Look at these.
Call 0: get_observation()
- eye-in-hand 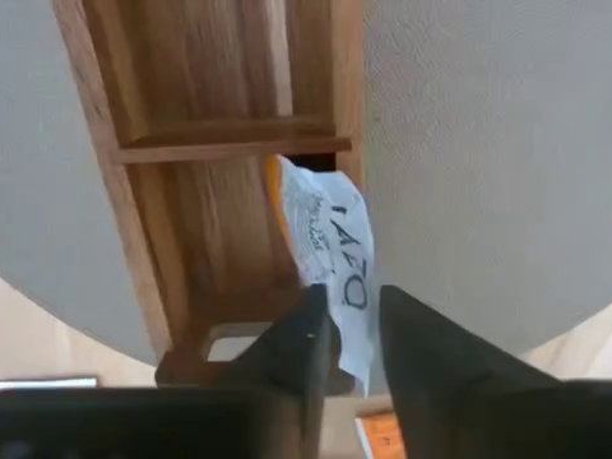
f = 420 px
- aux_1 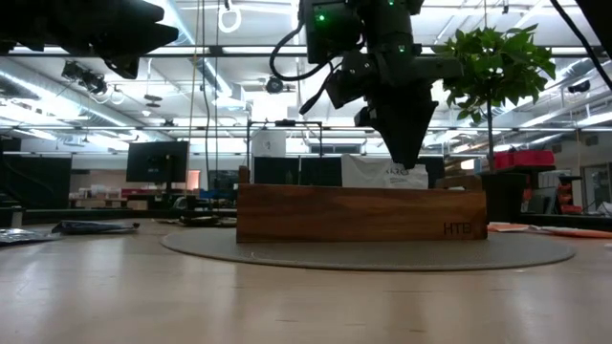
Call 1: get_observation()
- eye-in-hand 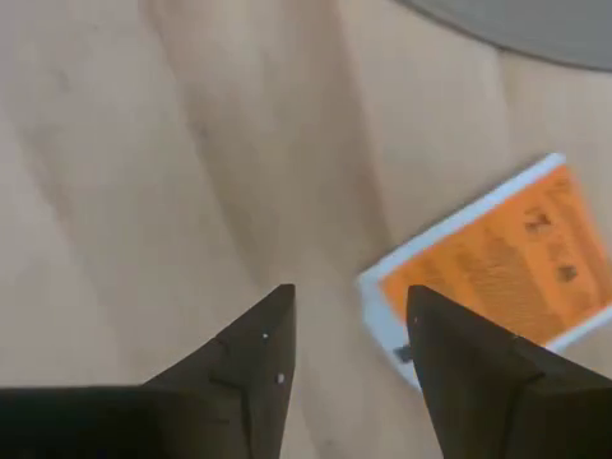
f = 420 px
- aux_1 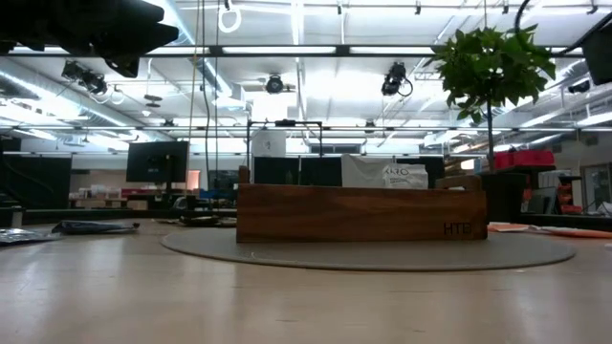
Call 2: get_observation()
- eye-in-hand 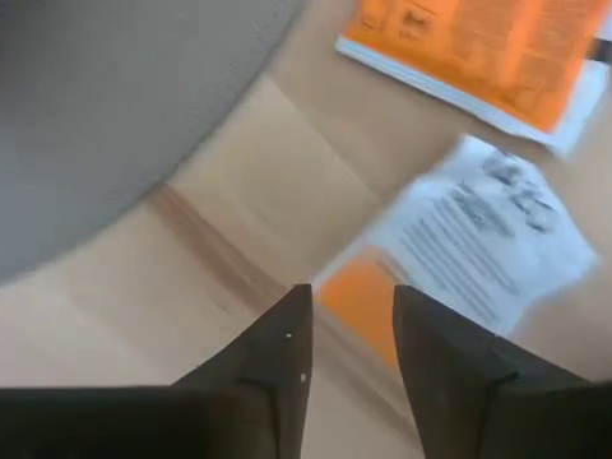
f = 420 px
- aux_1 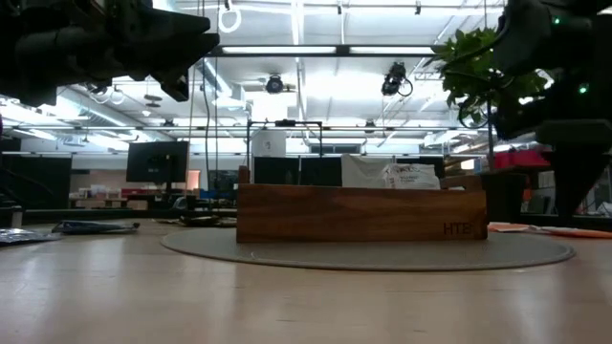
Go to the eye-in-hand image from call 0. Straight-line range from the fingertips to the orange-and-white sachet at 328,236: 1.9 centimetres.
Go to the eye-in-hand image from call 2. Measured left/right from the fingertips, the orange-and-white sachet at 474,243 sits 4.1 centimetres to the right.
